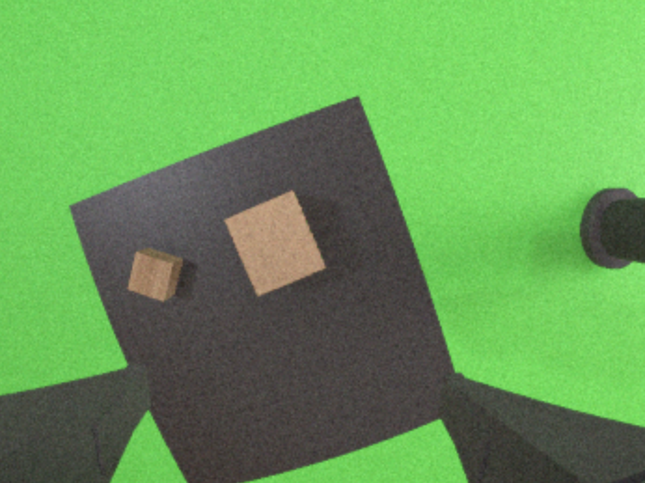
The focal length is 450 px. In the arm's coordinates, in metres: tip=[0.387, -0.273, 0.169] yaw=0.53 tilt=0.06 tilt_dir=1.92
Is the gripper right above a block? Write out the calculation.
Block: at (155, 273)
Spot straight below the gripper: (298, 261)
Offset right in the picture ≈ -0.126 m
Offset up in the picture ≈ -0.023 m
Picture right, in the arm's axes = (cos(yaw), sin(yaw)) = (cos(0.53), sin(0.53)) = (0.863, 0.506)
Picture up, in the arm's axes = (-sin(yaw), cos(yaw)) = (-0.506, 0.863)
Move = offset right × picture right + offset up × picture up = -0.126 × (0.863, 0.506) + (-0.023) × (-0.506, 0.863) = (-0.097, -0.084) m
Target = tip + move = (0.387, -0.273) + (-0.097, -0.084) = (0.290, -0.357) m
Distance to move = √((-0.097)² + (-0.084)²) = 0.128 m
Lined up (within 0.02 m)? 0.128 ≥ 0.02, so no
